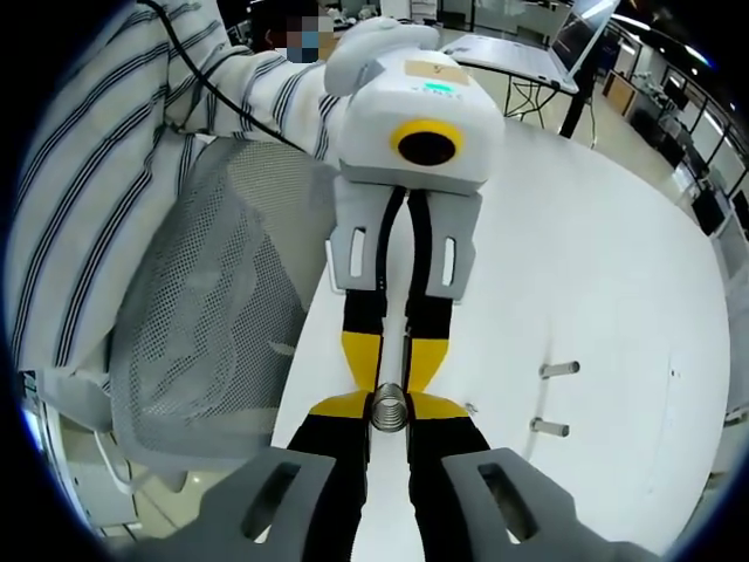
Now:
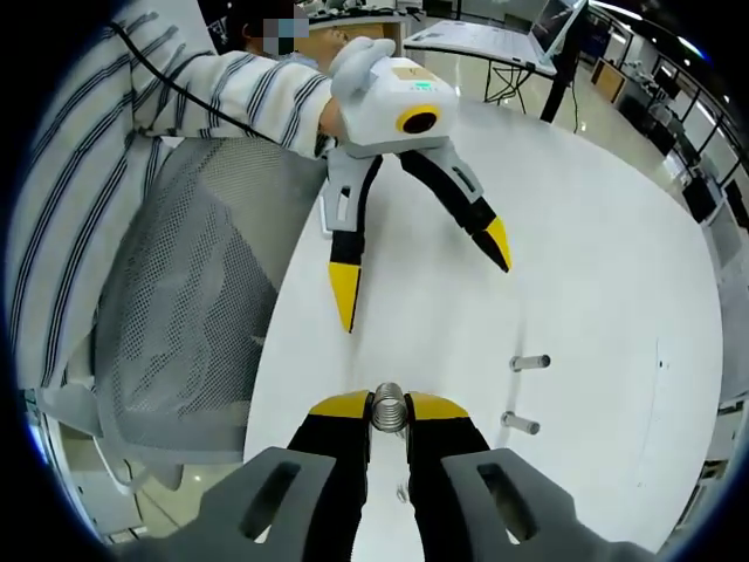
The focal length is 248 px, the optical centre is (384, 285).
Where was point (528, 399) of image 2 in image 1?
[557, 405]
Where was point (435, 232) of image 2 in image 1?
hidden
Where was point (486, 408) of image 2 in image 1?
[516, 415]
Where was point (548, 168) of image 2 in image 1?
[568, 182]
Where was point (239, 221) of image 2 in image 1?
[272, 225]
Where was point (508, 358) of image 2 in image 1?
[537, 366]
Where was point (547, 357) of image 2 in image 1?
[576, 363]
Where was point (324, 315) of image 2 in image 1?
hidden
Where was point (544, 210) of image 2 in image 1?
[567, 223]
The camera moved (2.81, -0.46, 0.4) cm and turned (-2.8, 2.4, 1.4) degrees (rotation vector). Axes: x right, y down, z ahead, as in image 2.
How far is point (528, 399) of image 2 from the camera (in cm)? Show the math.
In image 1: (557, 405)
Lens distortion: too large to triangulate
Estimated depth ~ 21.0 cm
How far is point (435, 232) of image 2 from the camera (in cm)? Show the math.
In image 1: hidden, so can't triangulate
Estimated depth ~ 28.1 cm
